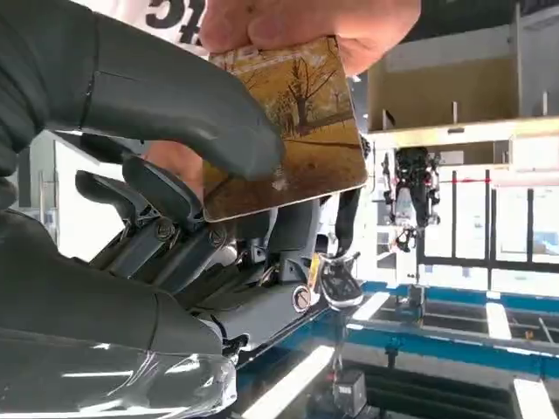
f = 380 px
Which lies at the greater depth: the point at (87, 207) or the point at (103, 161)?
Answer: the point at (87, 207)
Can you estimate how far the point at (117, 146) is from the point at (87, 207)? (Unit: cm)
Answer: Roughly 217cm.
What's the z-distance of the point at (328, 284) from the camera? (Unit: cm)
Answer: The camera is 198cm from the point at (328, 284).
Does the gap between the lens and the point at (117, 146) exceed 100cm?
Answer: Yes
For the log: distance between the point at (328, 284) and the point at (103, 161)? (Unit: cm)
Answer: 125cm or so.
